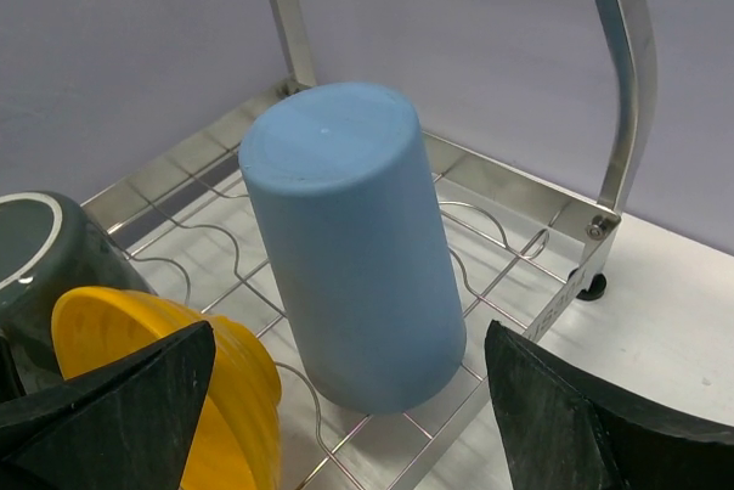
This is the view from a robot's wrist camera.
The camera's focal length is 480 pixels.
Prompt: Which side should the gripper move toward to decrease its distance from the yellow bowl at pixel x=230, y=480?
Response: Left

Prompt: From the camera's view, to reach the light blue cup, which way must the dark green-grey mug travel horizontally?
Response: Right

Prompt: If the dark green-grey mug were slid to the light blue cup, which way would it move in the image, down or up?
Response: Up

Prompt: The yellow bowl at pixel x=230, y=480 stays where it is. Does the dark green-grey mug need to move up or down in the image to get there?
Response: Down

